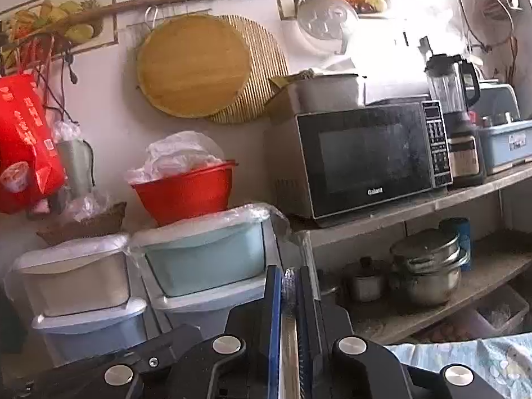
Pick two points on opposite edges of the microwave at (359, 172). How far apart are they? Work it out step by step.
Physical size ≈ 25.3 cm
Edges: (350, 109), (364, 207)
Apparent size = √((364 - 350)² + (207 - 109)²) = 99 px
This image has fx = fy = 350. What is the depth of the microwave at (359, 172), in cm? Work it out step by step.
Depth = focal length × physical size / apparent size = 350 × 25.3 / 99 = 89.4 cm
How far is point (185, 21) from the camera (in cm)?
102.8
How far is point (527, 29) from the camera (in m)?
1.278
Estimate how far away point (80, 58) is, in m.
0.952
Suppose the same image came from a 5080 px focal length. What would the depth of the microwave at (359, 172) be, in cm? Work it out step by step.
Depth = focal length × physical size / apparent size = 5080 × 25.3 / 99 = 1298.2 cm
